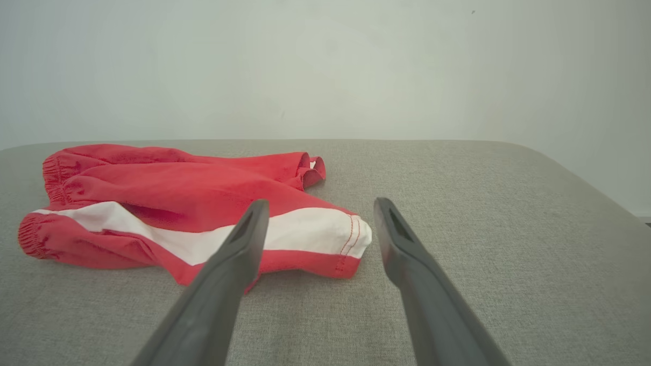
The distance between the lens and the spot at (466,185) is 318 millimetres.
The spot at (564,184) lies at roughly 332 millimetres from the camera.
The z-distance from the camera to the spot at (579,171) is 648 millimetres.
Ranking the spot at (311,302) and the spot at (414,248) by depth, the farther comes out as the spot at (311,302).
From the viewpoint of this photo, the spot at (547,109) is 594 millimetres away.
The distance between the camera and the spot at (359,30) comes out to 556 millimetres.
